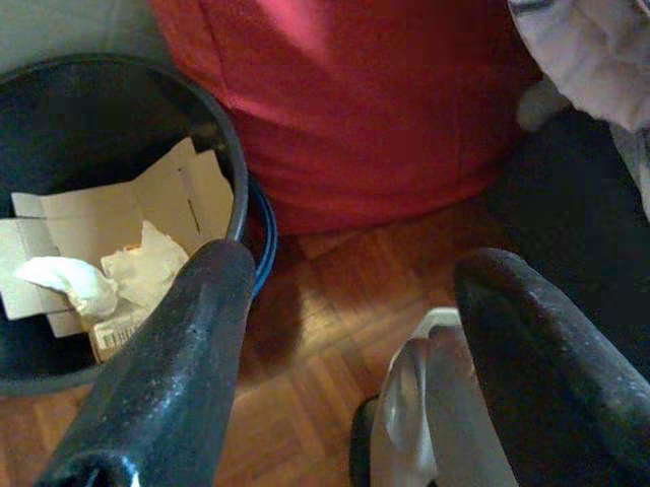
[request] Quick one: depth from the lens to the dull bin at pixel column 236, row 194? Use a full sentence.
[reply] In camera coordinates, the dull bin at pixel column 236, row 194 has a depth of 0.312 m.
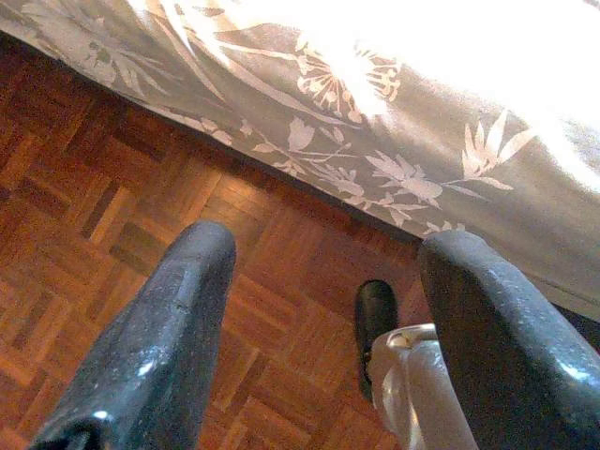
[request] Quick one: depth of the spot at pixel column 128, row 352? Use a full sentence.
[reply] In camera coordinates, the spot at pixel column 128, row 352 has a depth of 0.055 m.
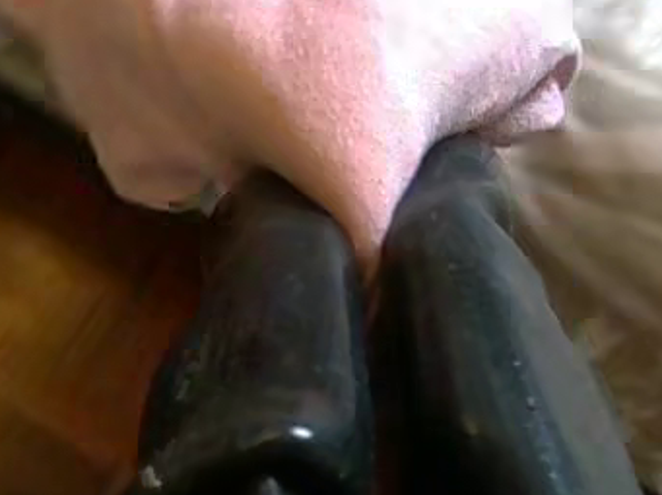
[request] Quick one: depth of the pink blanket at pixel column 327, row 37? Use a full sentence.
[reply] In camera coordinates, the pink blanket at pixel column 327, row 37 has a depth of 0.074 m.
